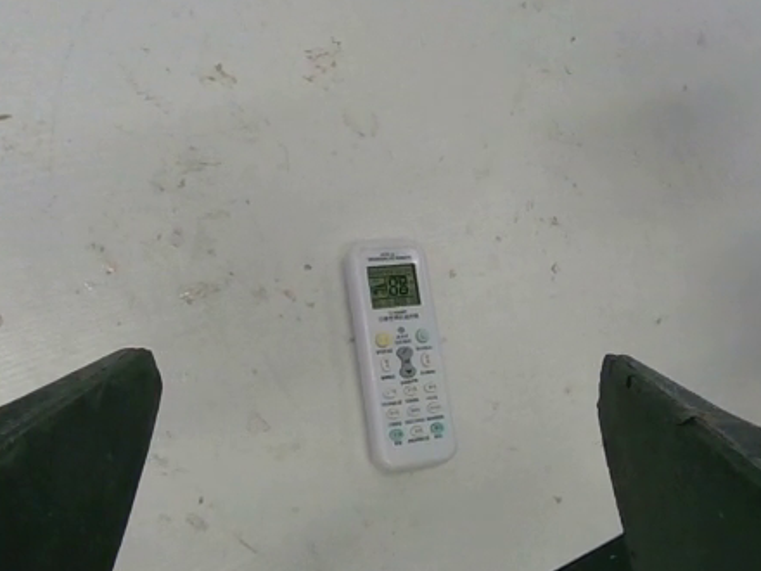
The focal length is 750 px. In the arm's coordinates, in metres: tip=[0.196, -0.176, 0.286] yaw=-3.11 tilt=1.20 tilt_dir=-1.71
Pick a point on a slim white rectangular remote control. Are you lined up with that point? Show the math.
Slim white rectangular remote control: pixel (393, 315)
Spot straight below the gripper: (189, 447)
Error right in the picture ≈ 0.109 m
Error up in the picture ≈ 0.079 m
Picture right, in the arm's axes = (cos(yaw), sin(yaw)) = (cos(-3.11), sin(-3.11)) = (-1.000, -0.032)
Picture up, in the arm's axes = (-sin(yaw), cos(yaw)) = (0.032, -1.000)
Move = error right * picture right + error up * picture up = 0.109 * (-1.000, -0.032) + 0.079 * (0.032, -1.000) = (-0.106, -0.082) m
New position = tip + move = (0.196, -0.176) + (-0.106, -0.082) = (0.090, -0.258) m
Length of the move = sqrt((-0.106)^2 + (-0.082)^2) = 0.134 m
Lined up (within 0.02 m)? 0.134 >= 0.02, so no
